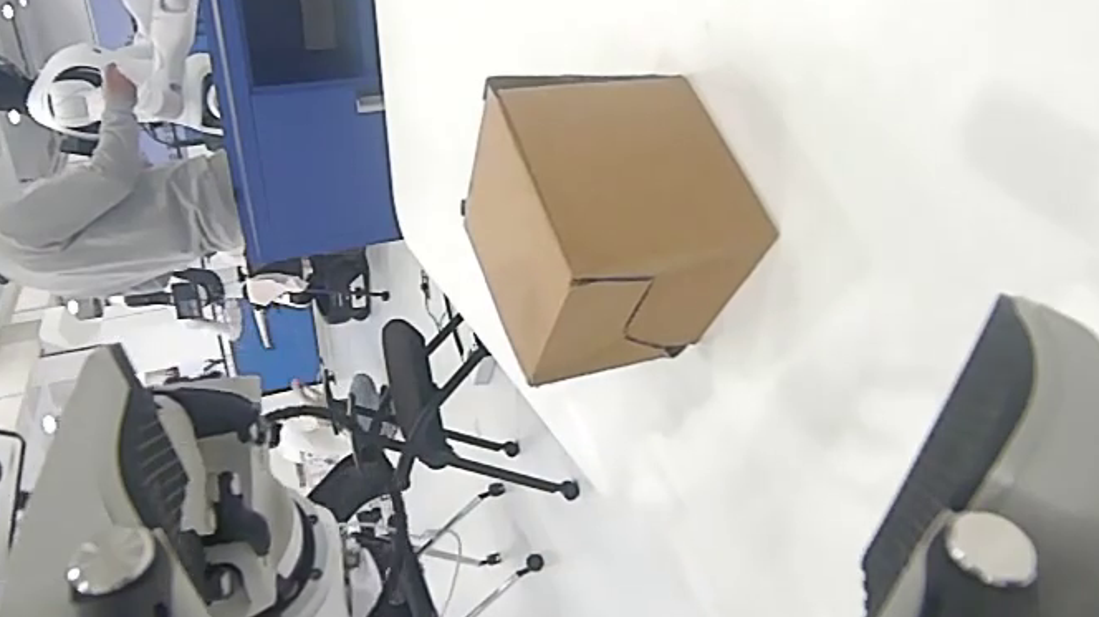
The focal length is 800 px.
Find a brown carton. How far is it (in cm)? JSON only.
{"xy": [611, 220], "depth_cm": 26.9}
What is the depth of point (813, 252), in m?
0.266
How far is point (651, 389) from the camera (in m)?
0.382
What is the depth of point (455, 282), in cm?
64.1
